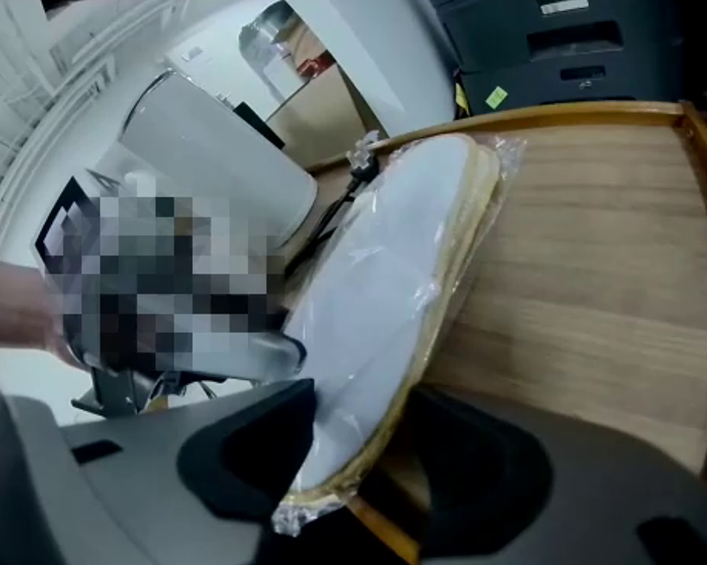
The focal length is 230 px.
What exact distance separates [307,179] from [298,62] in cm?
106.7

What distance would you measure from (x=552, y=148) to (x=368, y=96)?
0.559 meters

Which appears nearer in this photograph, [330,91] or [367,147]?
[367,147]

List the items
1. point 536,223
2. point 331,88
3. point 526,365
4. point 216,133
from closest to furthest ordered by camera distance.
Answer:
point 526,365, point 536,223, point 216,133, point 331,88

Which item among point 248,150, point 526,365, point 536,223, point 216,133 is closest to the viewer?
point 526,365

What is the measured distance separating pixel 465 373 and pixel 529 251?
7.4cm

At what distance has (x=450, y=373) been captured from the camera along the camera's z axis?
111 mm

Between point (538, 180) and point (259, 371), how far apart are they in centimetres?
20.5

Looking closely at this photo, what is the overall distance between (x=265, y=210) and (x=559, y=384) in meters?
0.335

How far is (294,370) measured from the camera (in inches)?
4.96

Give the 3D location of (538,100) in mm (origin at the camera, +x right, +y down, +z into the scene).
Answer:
(430, -429, 364)

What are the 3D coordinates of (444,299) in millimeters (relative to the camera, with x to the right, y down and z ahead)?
(42, 8, 102)

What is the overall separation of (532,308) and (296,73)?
54.40 inches

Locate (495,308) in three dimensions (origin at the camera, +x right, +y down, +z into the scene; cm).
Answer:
(7.4, 1.4, 10.9)

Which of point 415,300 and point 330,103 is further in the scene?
point 330,103

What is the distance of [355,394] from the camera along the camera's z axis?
3.95 inches

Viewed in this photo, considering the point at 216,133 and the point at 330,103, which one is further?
the point at 330,103

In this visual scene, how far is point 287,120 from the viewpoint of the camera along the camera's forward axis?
0.701 m

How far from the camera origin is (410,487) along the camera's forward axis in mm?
96

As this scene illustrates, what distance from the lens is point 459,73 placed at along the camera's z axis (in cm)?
45.8

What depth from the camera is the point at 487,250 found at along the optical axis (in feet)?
0.410

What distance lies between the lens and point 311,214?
317mm

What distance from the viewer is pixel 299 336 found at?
0.135 m
